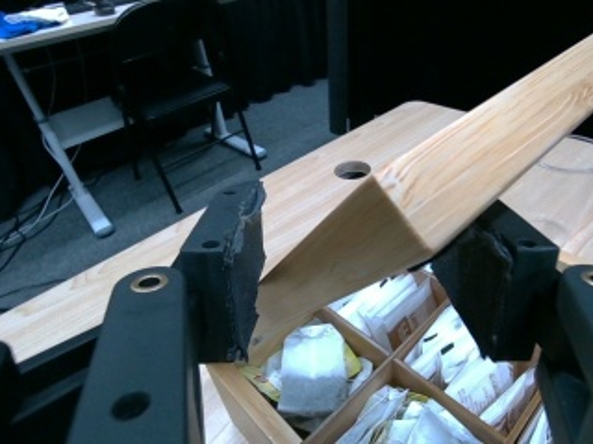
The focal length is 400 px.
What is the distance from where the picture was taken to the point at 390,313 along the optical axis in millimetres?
262

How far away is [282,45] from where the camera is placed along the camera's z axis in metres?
2.634

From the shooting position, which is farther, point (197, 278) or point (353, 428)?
point (353, 428)

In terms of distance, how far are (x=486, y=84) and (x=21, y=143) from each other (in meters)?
1.923

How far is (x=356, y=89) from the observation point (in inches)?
60.74

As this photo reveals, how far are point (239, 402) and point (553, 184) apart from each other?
32.0cm

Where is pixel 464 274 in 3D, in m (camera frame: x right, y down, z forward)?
(0.039, 0.012, 0.092)

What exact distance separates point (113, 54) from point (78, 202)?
768 mm

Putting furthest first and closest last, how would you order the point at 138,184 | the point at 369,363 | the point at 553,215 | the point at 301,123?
1. the point at 301,123
2. the point at 138,184
3. the point at 553,215
4. the point at 369,363

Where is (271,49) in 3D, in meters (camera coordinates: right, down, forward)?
(-0.155, -1.110, 2.587)

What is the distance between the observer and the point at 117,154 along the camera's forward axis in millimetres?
2134

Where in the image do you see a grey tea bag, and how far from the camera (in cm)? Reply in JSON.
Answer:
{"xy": [312, 367], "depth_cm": 24.2}

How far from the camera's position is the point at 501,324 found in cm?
8.0

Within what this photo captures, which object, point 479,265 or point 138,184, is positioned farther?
point 138,184

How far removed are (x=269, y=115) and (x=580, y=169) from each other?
7.435ft

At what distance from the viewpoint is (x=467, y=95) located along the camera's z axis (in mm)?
1145

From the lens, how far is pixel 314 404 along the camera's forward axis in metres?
0.219

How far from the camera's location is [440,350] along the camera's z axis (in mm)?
223

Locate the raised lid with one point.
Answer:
(447,174)
